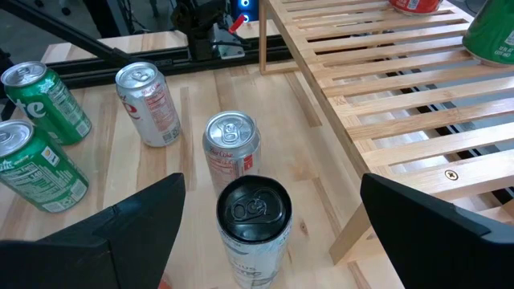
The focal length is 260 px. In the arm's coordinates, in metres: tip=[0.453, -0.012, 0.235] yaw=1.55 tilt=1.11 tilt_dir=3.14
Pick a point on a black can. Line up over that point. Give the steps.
Black can: at (256, 221)
Going straight down, the gripper lands: below the image
Offset right in the image ≈ -0.013 m
Offset up in the image ≈ 0.024 m
Image right, in the arm's axes = (cos(yaw), sin(yaw)) = (cos(1.55), sin(1.55)) = (0.021, 1.000)
Image up, in the arm's axes = (-sin(yaw), cos(yaw)) = (-1.000, 0.021)
Move = offset right · image right + offset up · image up = -0.013 · (0.021, 1.000) + 0.024 · (-1.000, 0.021) = (-0.024, -0.012) m
Goal = tip + move = (0.453, -0.012) + (-0.024, -0.012) = (0.429, -0.024) m
Length of the move = √((-0.024)² + (-0.012)²) = 0.027 m
Lined up to begin with (within 0.02 m)? 0.027 ≥ 0.02, so no
